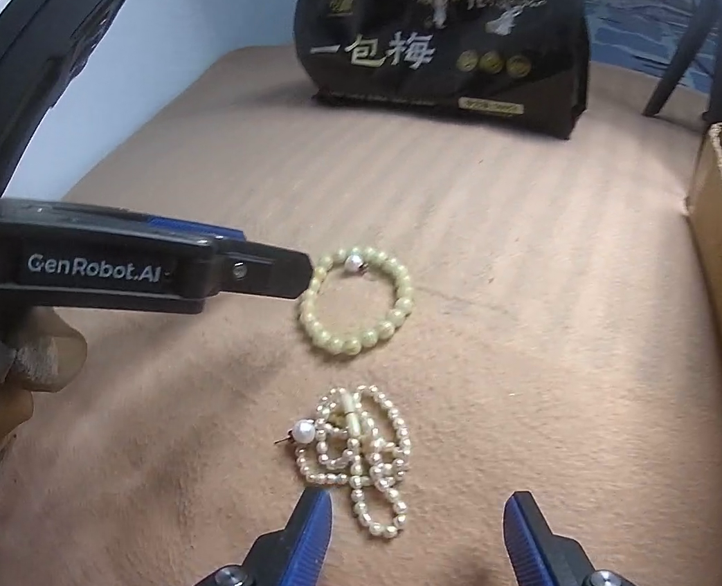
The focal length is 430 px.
Guess how far the spot at pixel (637,486) is from the lens. (in cm) Tell me briefly.
Answer:
Approximately 11 centimetres.
Looking at this photo, what's the depth of the spot at pixel (636,555) in cm? Answer in a sentence.
Answer:
I'd estimate 10 centimetres.
Estimate how far from the lens the spot at pixel (264,348) is. (in cm) Tell me briefly.
Answer:
Roughly 19 centimetres from the viewpoint.
Need to know if the spot at pixel (261,153) is further from the camera than the spot at pixel (267,517). (Y/N)
Answer:
Y
Give me the direct distance from the spot at pixel (267,517) to the spot at pixel (636,555). (in cm) Tell me briefly.
Answer:
About 13 centimetres apart.
Please report the distance between the lens and the spot at pixel (235,360). (in cm) Tell me briefly.
Answer:
Looks like 19 centimetres.
camera to the spot at pixel (120,351) distance pls
(in cm) Tell me briefly.
Answer:
22 centimetres.
